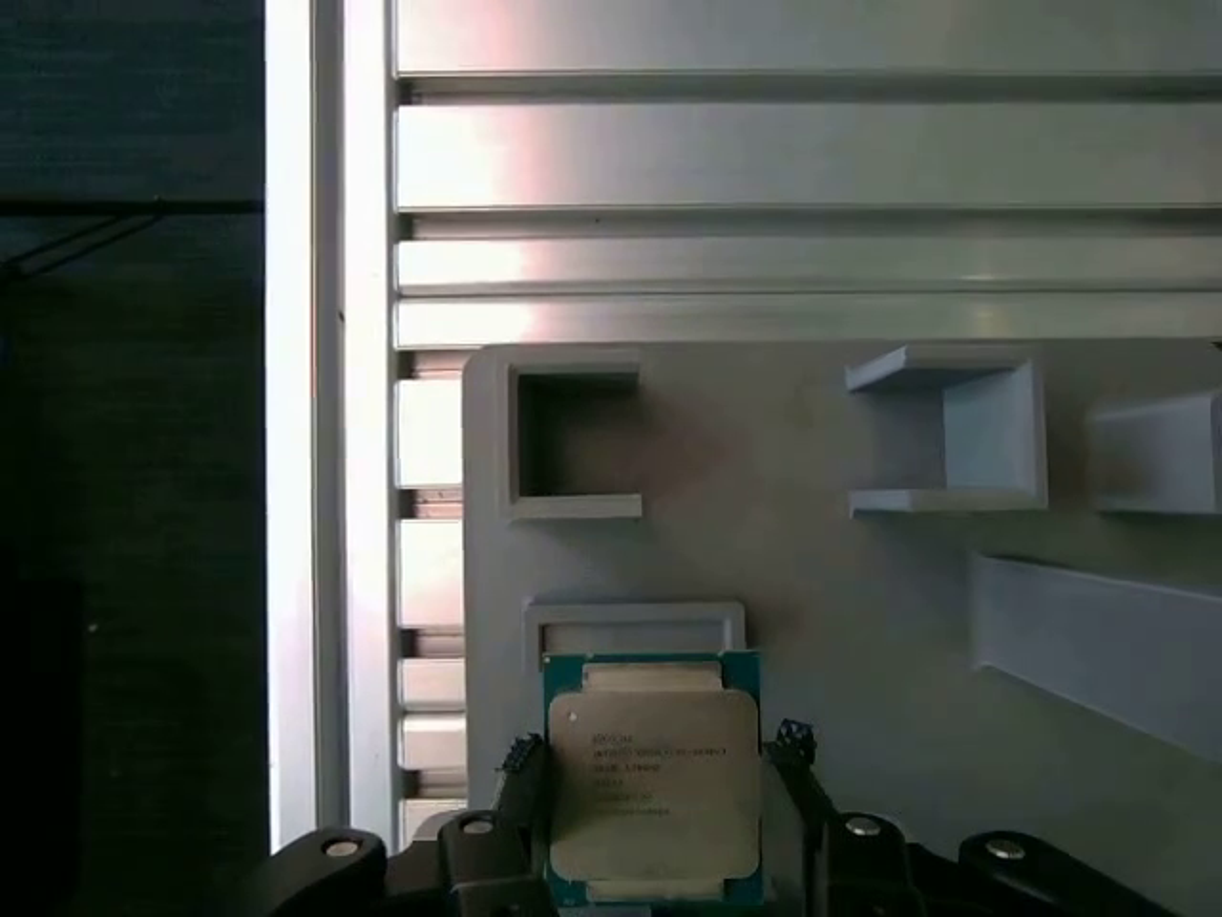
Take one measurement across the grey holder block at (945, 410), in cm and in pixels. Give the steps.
Real span ≈ 3.8 cm
Edge pixels: (943, 343), (949, 511)
Span in the image = √((949 - 943)² + (511 - 343)²) = 168 px
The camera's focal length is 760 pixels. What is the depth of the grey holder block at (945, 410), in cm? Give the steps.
Distance = focal length · real span / span in the image = 760 · 3.8 / 168 = 17.2 cm
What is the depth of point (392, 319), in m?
0.218
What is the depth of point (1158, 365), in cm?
21.3
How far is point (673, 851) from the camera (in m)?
0.152
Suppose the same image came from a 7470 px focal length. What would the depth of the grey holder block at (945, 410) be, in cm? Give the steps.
Distance = focal length · real span / span in the image = 7470 · 3.8 / 168 = 169.0 cm
